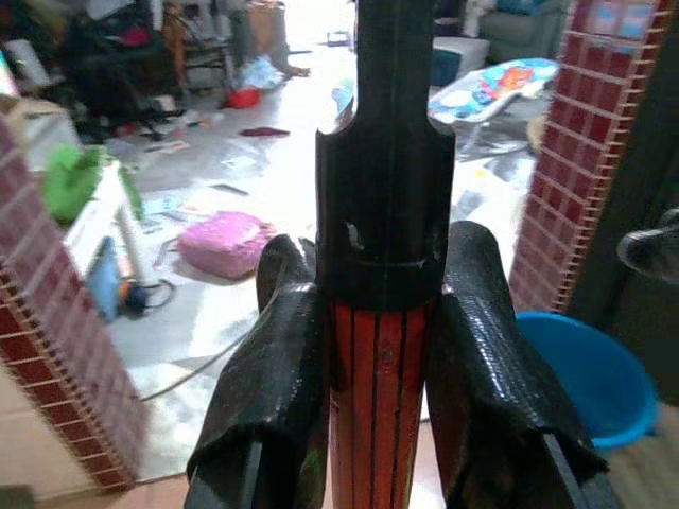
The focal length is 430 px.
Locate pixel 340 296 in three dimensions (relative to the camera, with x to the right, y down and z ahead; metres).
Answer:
(0.000, 0.007, 0.076)

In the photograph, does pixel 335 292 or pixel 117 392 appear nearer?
pixel 335 292

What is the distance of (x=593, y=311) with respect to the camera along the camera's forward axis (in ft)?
2.819

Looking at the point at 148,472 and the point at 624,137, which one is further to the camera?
the point at 148,472

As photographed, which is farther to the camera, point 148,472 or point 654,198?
point 148,472

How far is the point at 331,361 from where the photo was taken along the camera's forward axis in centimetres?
8.6

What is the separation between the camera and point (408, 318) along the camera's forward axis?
0.075 meters

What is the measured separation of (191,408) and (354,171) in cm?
101.5

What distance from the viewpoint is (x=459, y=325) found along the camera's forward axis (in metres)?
0.068

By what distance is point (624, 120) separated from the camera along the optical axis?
63.5 centimetres

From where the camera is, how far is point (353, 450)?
0.098m

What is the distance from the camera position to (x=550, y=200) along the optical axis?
0.818 m

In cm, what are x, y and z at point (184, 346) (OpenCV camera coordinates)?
(-40.2, 23.7, 110.2)

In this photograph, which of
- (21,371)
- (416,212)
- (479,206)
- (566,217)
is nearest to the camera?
(416,212)

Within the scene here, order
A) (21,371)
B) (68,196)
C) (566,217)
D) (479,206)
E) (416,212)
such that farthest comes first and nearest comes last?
1. (479,206)
2. (68,196)
3. (566,217)
4. (21,371)
5. (416,212)

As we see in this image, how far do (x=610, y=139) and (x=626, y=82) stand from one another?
0.272 feet

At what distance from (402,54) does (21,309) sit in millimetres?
672

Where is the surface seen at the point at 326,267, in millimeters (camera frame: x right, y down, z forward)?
(-3, 2, 76)

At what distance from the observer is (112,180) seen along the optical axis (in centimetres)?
106.8

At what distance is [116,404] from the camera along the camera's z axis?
79.9 cm

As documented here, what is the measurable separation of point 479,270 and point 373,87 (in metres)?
0.039

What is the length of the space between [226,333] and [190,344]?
93 millimetres

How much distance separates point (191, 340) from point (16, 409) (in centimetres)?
46.6
